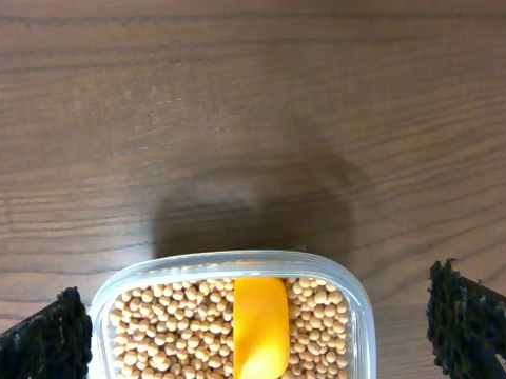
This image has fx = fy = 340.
The gripper must shift which way to line up with the tan beans at pixel (166,326), left or right? Tell me briefly.
Left, that's it.
Using the camera on my hand, how far up or down is the bright yellow scoop at pixel (259,320) from where I point? Tell me briefly.
It's 7.2 centimeters down.
The bright yellow scoop at pixel (259,320), left or right of the fingertips, and how much? Tell me briefly.
From here, 0.7 centimeters right.
